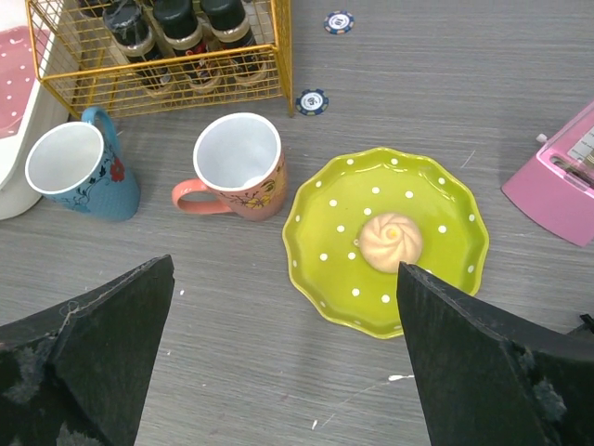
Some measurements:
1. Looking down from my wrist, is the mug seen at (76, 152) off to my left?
Yes.
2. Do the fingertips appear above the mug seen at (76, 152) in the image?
No.
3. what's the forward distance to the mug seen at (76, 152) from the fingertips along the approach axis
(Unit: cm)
Measured along the approach axis, the fingertips are short of the mug seen at (76, 152) by 24.2 centimetres.
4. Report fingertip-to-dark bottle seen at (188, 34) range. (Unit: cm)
The straight-line distance between the gripper tips and the dark bottle seen at (188, 34) is 34.7 centimetres.
